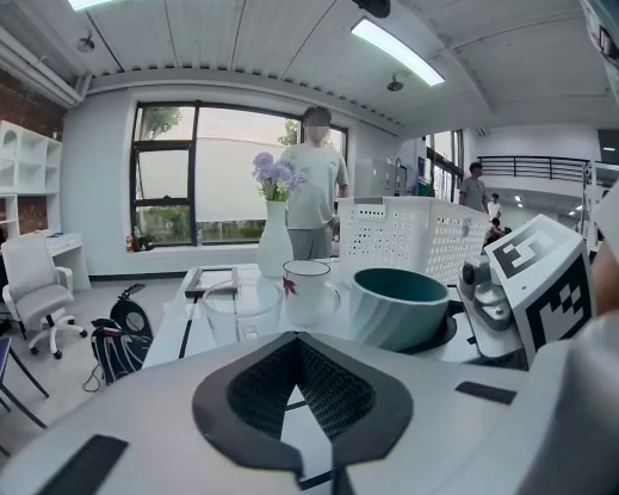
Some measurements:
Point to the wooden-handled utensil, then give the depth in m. No wooden-handled utensil in view, so I can't say.
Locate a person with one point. x=317, y=177
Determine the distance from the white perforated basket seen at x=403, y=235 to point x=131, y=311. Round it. ~1.5 meters
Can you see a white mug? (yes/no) yes
